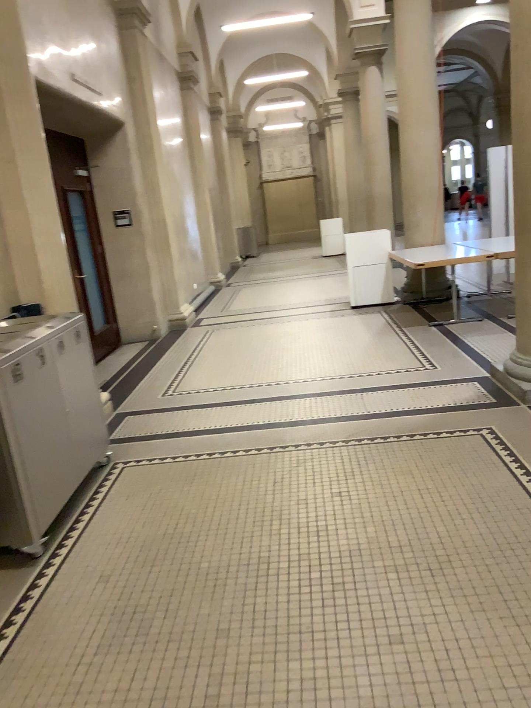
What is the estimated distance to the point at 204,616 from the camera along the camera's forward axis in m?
2.28

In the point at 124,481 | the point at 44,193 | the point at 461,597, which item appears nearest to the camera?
the point at 461,597

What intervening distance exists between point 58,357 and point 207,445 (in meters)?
1.20

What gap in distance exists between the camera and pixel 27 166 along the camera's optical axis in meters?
3.99

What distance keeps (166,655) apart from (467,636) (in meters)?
1.05

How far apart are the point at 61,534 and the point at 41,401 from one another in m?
0.69

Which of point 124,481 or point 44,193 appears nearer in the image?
point 124,481

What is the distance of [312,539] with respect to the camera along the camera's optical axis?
2707mm

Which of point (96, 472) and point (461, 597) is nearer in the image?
point (461, 597)

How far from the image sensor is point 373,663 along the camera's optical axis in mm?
1943

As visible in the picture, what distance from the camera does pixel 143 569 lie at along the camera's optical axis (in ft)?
8.64

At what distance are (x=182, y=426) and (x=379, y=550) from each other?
2.13 metres

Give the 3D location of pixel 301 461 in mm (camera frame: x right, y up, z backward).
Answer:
(223, -693, -3537)

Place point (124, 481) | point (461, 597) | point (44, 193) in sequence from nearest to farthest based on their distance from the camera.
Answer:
point (461, 597) < point (124, 481) < point (44, 193)

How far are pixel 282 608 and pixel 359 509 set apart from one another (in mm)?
786

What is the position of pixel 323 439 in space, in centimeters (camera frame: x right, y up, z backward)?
(38, -60, -380)

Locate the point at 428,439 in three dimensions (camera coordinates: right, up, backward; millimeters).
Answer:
(1007, -573, -3613)

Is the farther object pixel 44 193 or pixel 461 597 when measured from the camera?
pixel 44 193

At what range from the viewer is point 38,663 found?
2133mm

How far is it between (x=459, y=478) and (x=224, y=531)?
1.24 m

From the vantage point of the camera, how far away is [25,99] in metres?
3.98

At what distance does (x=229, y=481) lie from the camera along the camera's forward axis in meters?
3.39

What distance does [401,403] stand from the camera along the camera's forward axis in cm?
426
